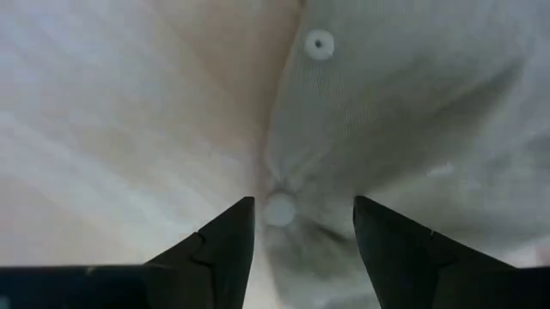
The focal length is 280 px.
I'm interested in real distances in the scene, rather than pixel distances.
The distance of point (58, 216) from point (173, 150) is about 2.6 inches.
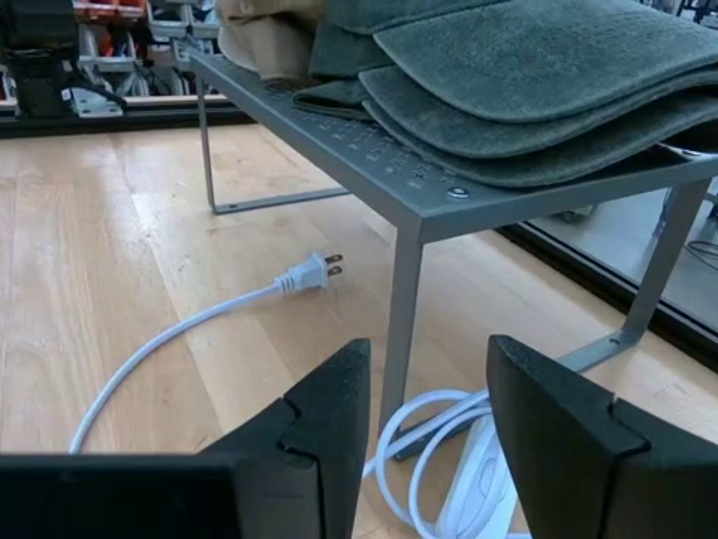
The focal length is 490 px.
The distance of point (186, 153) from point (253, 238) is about 9.4 inches.
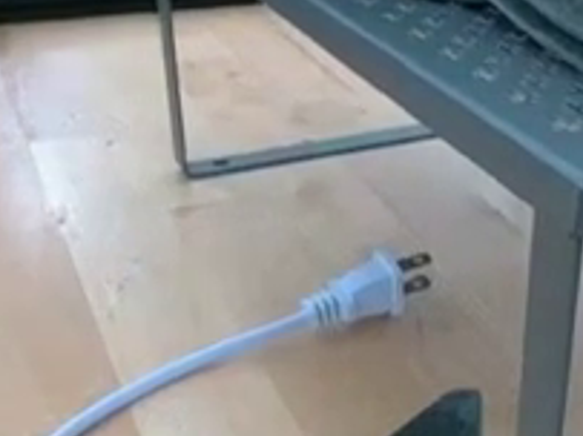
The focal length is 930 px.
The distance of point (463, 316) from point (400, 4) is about 5.7 inches.
